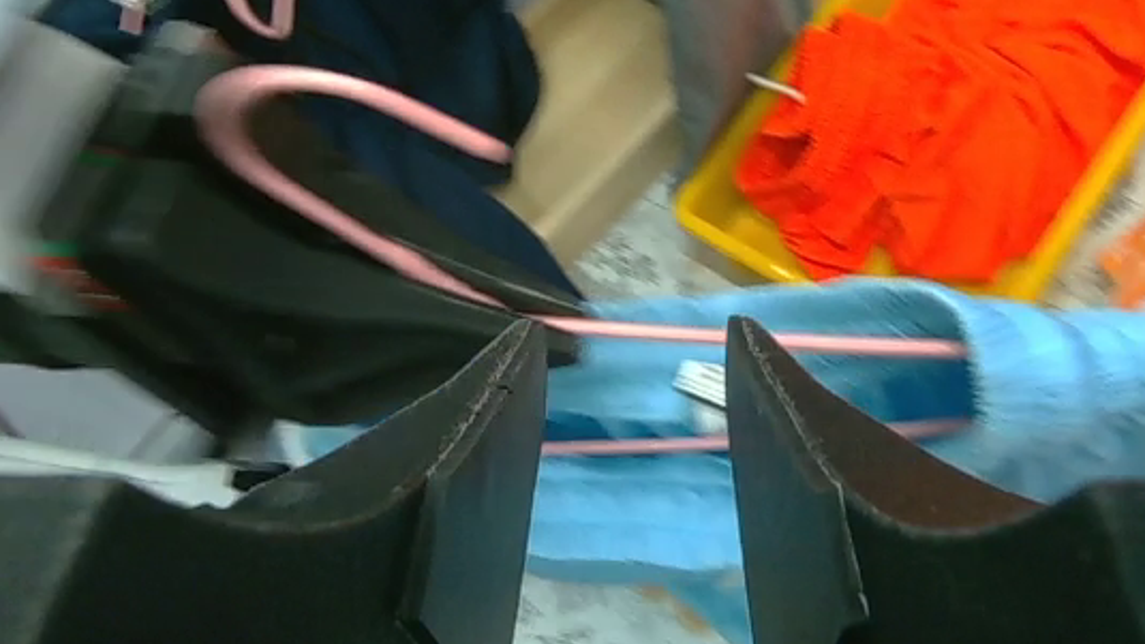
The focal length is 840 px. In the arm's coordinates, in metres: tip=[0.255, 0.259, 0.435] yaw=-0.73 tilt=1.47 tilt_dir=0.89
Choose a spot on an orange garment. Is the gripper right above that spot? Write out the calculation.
Orange garment: at (949, 123)
Spot straight below the gripper: (947, 619)
Offset right in the image ≈ 0.056 m
Offset up in the image ≈ 0.281 m
Image right, in the arm's axes = (cos(yaw), sin(yaw)) = (cos(-0.73), sin(-0.73)) = (0.745, -0.667)
Image up, in the arm's axes = (-sin(yaw), cos(yaw)) = (0.667, 0.745)
Move = offset right × image right + offset up × image up = 0.056 × (0.745, -0.667) + 0.281 × (0.667, 0.745) = (0.229, 0.172) m
Target = tip + move = (0.255, 0.259) + (0.229, 0.172) = (0.484, 0.431) m
Length of the move = √(0.229² + 0.172²) = 0.286 m
Lined up (within 0.02 m)? 0.286 ≥ 0.02, so no
